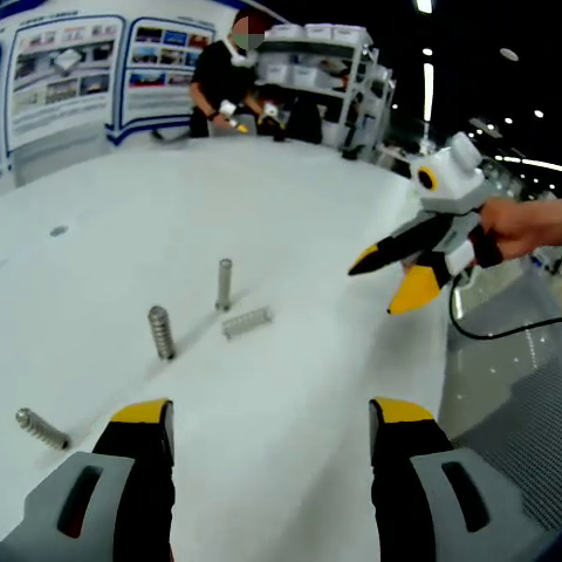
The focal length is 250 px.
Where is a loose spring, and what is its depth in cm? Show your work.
Location: (248, 322)
Edges: (222, 332), (271, 311)
Span in pixels = sqrt((271 - 222)^2 + (332 - 311)^2) = 53 px
Actual span: about 5.4 cm
Depth = focal length * actual span / span in pixels = 250 * 5.4 / 53 = 25.5 cm
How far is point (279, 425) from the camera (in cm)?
17.1
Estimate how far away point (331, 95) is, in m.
1.646
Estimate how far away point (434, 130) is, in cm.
389.6
